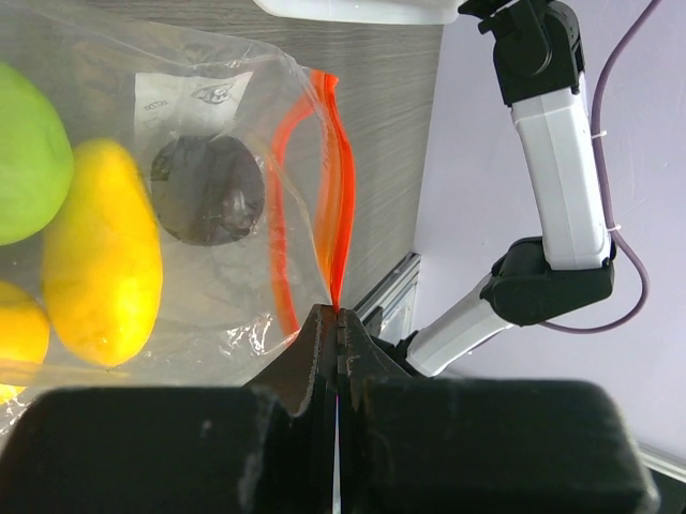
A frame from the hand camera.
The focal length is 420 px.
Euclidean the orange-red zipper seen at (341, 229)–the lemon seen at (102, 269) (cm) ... 15
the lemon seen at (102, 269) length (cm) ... 14
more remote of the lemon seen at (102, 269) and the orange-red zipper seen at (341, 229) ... lemon
